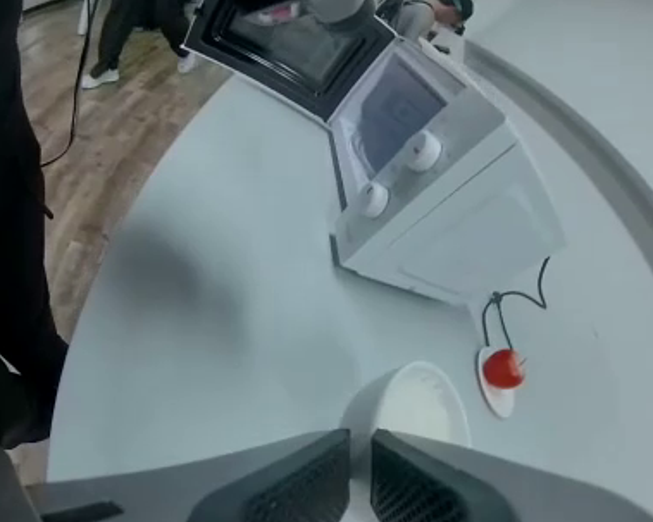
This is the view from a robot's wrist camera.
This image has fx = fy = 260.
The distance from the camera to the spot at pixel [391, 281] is 36.9 cm.
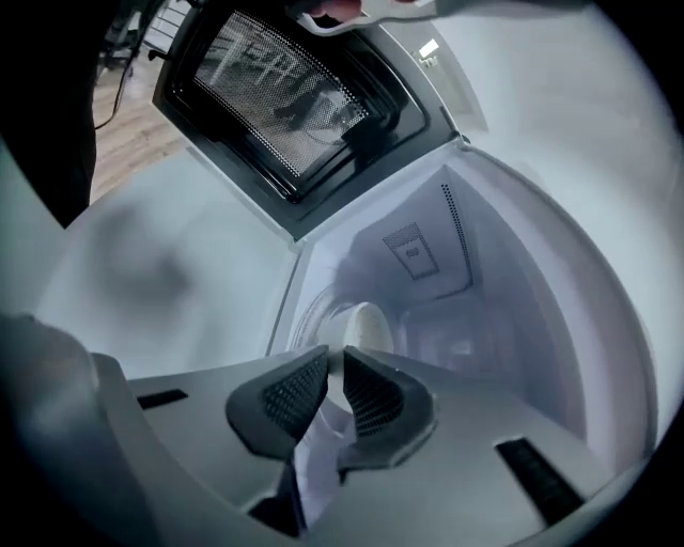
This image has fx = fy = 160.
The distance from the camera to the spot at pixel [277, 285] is 20.8 cm.
